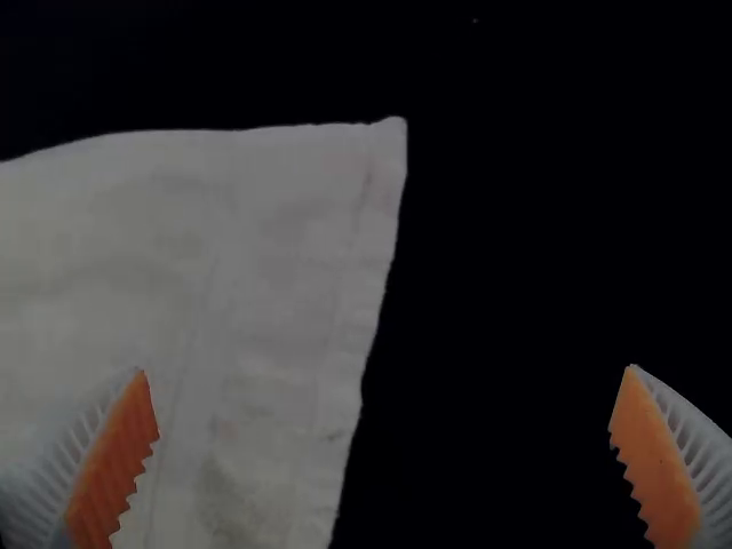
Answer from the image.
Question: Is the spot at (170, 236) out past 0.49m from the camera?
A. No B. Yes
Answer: A. No

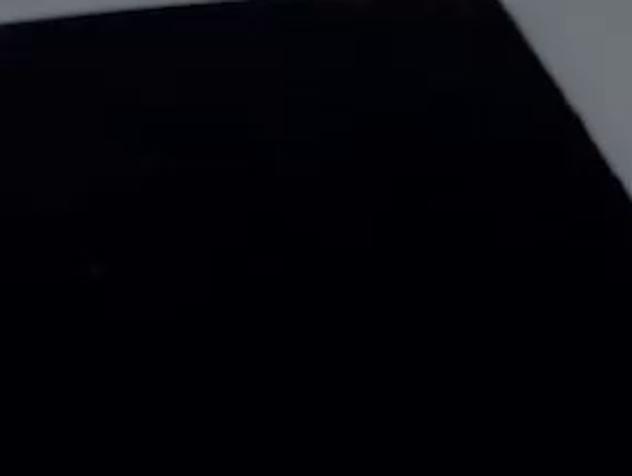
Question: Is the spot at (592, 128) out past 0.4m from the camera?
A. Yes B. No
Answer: A. Yes

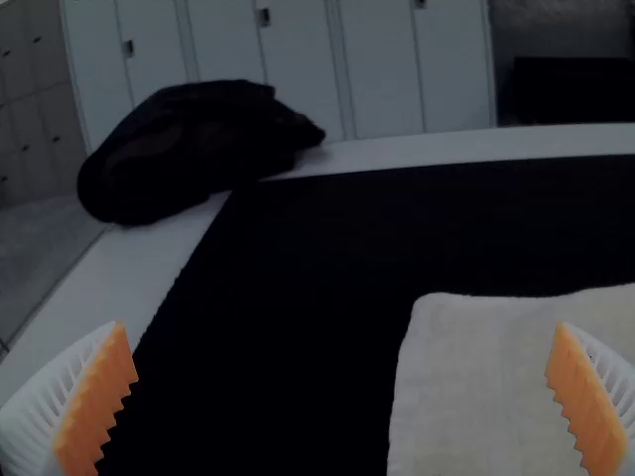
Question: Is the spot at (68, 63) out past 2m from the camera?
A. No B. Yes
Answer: B. Yes

